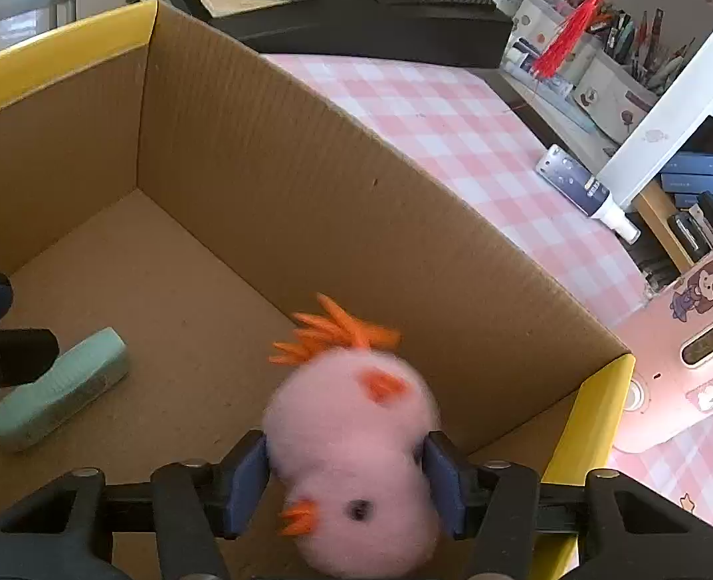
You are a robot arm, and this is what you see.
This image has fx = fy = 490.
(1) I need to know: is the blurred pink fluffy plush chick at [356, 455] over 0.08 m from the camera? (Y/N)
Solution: Y.
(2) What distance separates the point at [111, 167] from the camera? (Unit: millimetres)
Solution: 224 mm from the camera.
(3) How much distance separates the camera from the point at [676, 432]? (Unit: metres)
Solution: The point at [676, 432] sits about 0.252 m away.
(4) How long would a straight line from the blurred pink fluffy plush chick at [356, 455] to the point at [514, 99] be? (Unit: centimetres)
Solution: The distance is about 53.2 cm.
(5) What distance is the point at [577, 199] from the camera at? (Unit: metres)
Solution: I'd say 0.415 m.
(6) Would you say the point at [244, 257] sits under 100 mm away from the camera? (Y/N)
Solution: N.
